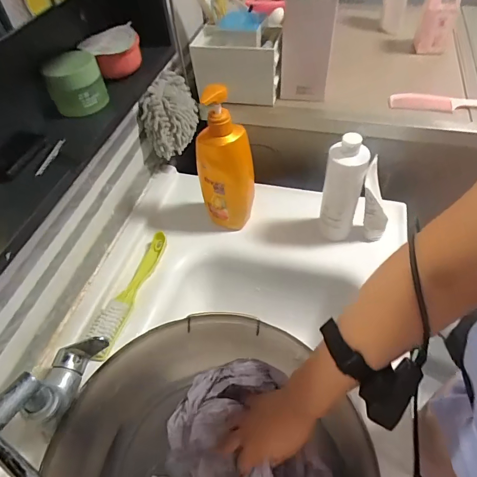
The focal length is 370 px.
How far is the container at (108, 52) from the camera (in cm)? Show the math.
Edges: (77, 47), (131, 25)
Actual span ≈ 7.4 cm
Apparent span = √((131 − 77)² + (47 − 25)²) = 58 px
Depth = focal length × actual span ÷ apparent span = 370 × 7.4 ÷ 58 = 47.2 cm
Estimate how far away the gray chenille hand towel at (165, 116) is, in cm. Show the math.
Edges: (168, 70), (168, 161)
Actual span ≈ 17.2 cm
Apparent span = 161 − 70 = 91 px
Depth = focal length × actual span ÷ apparent span = 370 × 17.2 ÷ 91 = 69.9 cm
